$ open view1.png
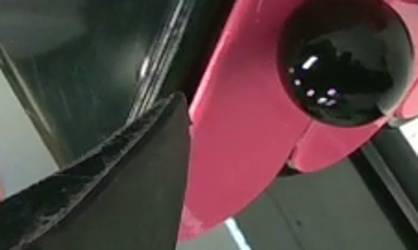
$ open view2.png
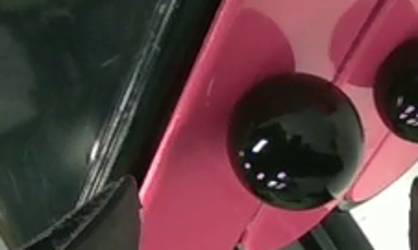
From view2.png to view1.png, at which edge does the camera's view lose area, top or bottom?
top
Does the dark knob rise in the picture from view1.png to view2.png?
no
